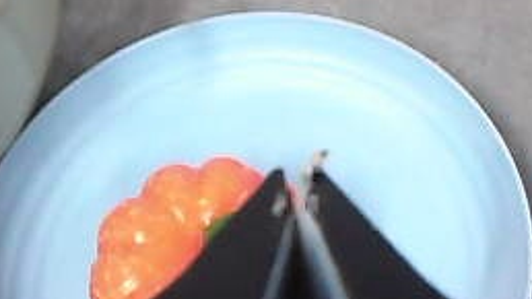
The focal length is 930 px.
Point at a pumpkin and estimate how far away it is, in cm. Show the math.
Position in the image: (161, 246)
Opposite edges: (91, 296), (229, 158)
Size in pixels = sqrt((229 - 91)**2 + (296 - 158)**2) = 195 px
Physical size ~ 6.2 cm
Distance from the camera = focal length * physical size / size in pixels = 930 * 6.2 / 195 = 29.6 cm
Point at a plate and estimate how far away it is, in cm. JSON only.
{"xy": [425, 163], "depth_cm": 36.2}
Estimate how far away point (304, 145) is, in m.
0.38
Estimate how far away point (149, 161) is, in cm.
37.9
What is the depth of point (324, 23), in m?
0.39
